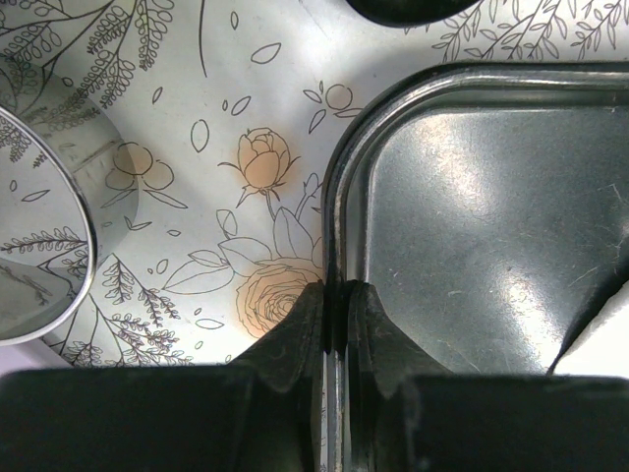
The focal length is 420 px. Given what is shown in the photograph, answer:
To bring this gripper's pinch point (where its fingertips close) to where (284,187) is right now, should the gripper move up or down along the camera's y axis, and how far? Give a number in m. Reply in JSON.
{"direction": "up", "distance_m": 0.036}

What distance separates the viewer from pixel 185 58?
4.65 inches

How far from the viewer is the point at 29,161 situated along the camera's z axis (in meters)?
0.13

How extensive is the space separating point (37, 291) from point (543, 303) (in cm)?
18.7

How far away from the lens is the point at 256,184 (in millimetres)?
136

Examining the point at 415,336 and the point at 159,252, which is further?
the point at 415,336

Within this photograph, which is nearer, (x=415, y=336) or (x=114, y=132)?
(x=114, y=132)

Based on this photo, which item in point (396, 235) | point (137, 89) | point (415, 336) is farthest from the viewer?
point (415, 336)

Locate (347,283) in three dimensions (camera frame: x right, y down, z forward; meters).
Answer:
(0.011, 0.015, 0.136)

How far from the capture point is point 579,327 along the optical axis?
168 mm

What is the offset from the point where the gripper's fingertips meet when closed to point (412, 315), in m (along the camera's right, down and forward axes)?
(0.028, 0.010, 0.013)

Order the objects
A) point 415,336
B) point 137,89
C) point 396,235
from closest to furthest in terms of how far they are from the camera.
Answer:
1. point 137,89
2. point 396,235
3. point 415,336

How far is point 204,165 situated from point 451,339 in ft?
0.38

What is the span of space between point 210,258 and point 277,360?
0.08m

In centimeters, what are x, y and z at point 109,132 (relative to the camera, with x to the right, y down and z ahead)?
(-5.8, -3.0, 12.5)

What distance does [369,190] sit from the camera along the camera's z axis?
136 mm

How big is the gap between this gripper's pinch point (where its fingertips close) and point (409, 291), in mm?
27

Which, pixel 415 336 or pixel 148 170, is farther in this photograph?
pixel 415 336

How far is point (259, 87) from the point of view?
12.2cm

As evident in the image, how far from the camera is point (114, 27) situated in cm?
11.4

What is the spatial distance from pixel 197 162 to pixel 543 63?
10.8 centimetres

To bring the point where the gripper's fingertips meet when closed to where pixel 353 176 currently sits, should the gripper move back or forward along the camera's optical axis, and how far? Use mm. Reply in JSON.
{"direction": "back", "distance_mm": 18}

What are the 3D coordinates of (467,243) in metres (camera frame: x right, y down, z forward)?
(0.055, 0.003, 0.146)

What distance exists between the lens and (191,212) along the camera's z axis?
0.459 feet

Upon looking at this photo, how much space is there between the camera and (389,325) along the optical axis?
0.324ft

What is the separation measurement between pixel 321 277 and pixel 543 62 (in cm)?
9.9

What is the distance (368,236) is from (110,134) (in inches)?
3.32
